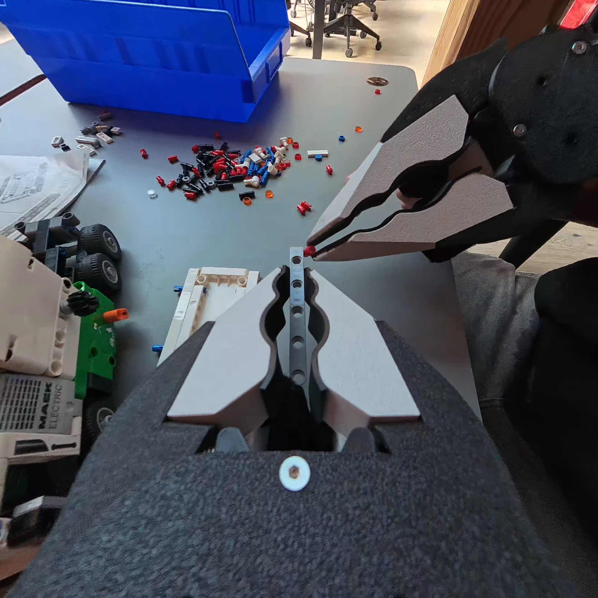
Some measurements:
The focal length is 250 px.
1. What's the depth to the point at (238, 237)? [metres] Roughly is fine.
About 0.23 m.
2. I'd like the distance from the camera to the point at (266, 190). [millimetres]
About 260 mm.
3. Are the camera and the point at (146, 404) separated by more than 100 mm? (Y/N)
N.
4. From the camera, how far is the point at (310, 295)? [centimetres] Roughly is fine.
About 13 cm.
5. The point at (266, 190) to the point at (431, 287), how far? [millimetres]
About 184 mm.
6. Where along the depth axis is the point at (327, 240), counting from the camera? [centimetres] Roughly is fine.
About 23 cm.
